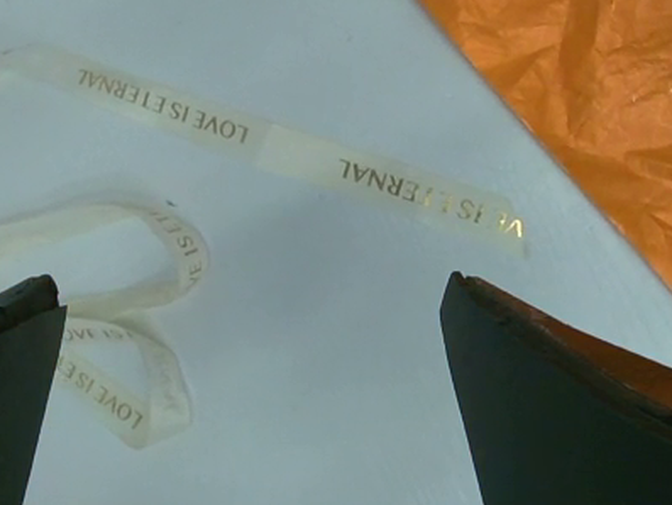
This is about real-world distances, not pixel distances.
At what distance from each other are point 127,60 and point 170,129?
0.165ft

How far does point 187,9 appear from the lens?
36.1cm

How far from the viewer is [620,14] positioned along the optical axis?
1.011ft

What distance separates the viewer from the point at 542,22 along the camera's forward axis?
1.037 ft

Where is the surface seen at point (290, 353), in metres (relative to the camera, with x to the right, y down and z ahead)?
(-0.025, 0.054, 0.365)

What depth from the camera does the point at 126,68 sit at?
374 mm

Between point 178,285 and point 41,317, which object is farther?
point 178,285

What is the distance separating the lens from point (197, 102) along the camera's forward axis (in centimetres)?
36.4

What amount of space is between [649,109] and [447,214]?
3.94 inches

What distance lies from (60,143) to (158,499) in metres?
0.222

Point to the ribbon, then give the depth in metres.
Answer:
[148,102], 0.371 metres

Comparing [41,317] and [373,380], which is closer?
[41,317]

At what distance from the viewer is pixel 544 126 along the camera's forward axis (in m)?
0.321

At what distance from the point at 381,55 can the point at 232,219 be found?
0.118 m

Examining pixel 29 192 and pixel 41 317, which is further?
pixel 29 192

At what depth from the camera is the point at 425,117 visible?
33.5 cm

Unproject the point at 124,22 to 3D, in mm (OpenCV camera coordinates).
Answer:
(-124, -134, 371)

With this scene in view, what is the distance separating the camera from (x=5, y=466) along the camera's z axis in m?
0.113
